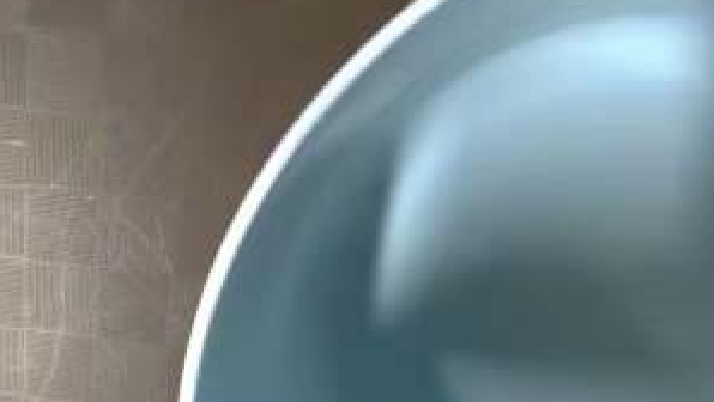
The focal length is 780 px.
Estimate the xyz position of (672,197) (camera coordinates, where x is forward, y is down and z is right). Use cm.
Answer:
(12.3, 0.0, 4.4)

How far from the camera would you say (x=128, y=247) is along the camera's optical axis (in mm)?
125

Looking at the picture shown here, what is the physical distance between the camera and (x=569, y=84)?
0.385ft

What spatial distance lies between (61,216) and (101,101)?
2.0 centimetres

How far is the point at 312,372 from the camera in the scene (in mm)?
112

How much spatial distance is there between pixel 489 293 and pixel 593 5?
4.2 centimetres

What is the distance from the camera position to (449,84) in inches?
4.47

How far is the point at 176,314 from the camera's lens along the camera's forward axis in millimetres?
127

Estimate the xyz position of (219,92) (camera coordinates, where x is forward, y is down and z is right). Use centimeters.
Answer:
(12.2, -1.7, -2.2)

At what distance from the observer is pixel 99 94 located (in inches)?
4.76

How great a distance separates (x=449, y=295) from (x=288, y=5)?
0.050m

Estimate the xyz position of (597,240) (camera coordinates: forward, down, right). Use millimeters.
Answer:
(123, 6, 34)

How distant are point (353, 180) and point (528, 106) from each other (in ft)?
0.087

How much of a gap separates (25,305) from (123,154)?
0.032m

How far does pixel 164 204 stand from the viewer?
124mm

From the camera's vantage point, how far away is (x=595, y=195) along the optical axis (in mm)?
122

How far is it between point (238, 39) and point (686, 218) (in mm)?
71

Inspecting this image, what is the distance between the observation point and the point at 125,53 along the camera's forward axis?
0.121 m
